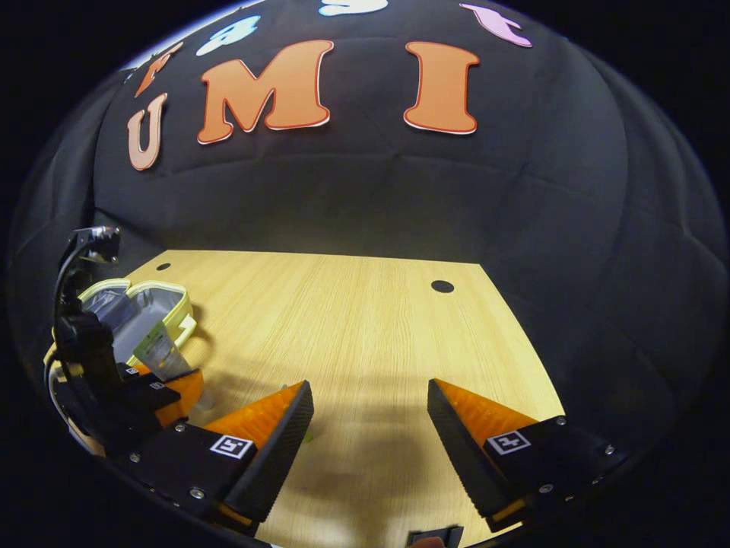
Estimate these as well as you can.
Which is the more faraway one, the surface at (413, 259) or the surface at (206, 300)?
The surface at (413, 259)
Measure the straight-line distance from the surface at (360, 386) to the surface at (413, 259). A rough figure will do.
45 cm
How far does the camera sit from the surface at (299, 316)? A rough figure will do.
44 cm
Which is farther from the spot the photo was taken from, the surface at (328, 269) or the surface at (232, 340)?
The surface at (328, 269)
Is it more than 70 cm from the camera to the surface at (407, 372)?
No
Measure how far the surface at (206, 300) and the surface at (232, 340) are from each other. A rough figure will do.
17 cm
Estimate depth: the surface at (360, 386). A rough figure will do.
30 cm
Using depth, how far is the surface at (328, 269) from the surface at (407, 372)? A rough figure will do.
36 cm
